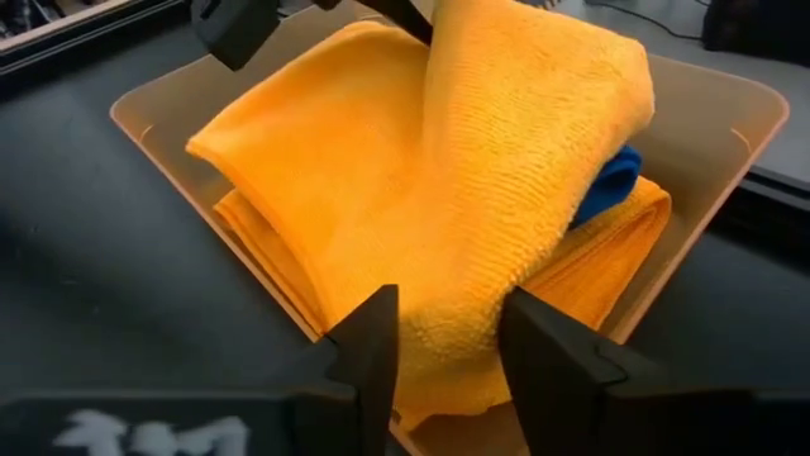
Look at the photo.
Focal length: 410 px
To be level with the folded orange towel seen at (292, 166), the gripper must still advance 8.7 cm.
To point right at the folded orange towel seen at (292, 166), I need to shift 6.2 cm to the left and 1.8 cm up.
